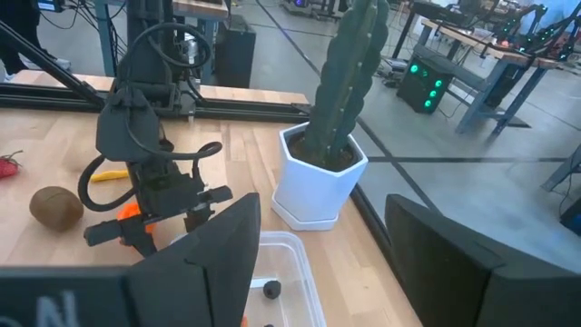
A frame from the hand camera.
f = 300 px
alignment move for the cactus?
Roughly 0.069 meters right and 0.062 meters up.
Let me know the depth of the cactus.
Approximately 0.352 meters.
